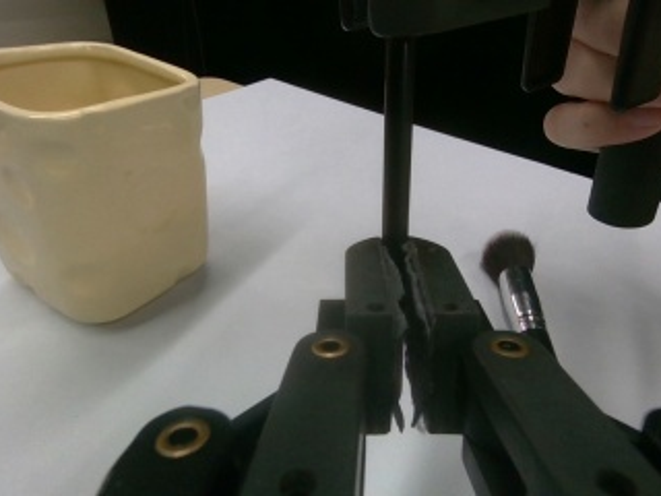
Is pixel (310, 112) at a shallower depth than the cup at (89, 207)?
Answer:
no
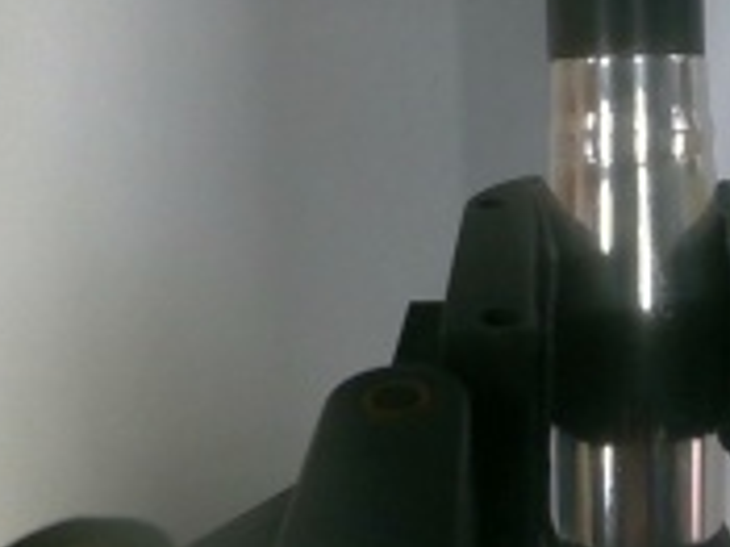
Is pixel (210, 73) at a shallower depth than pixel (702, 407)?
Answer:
no
